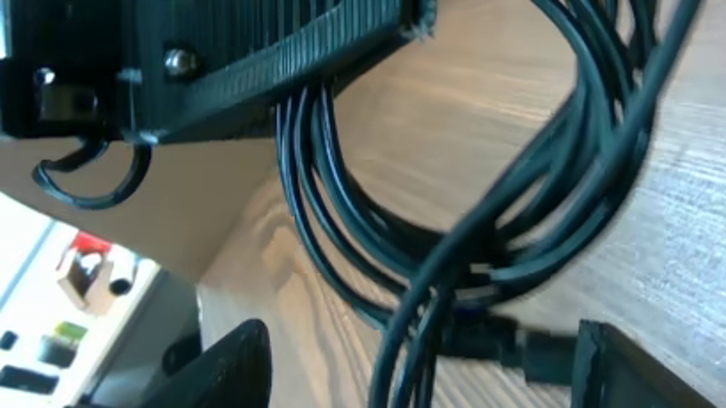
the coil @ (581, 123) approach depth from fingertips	3.0 cm
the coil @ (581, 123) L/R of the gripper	Right
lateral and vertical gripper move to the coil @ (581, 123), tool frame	Right: 2.9 cm / up: 2.8 cm
